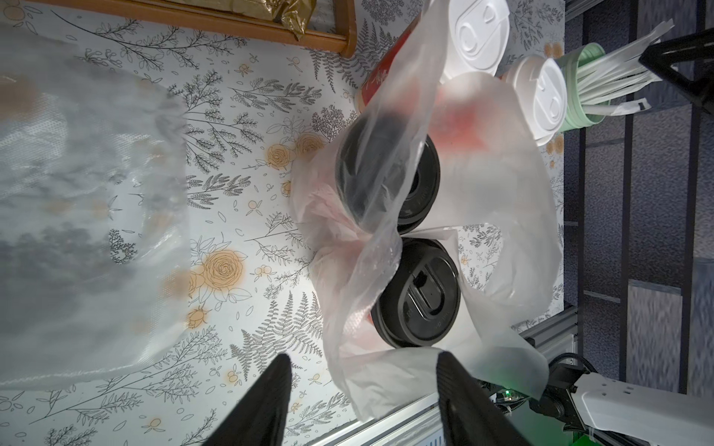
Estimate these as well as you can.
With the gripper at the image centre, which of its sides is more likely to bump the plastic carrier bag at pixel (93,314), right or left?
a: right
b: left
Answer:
b
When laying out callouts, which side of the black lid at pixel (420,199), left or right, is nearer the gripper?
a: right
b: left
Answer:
b
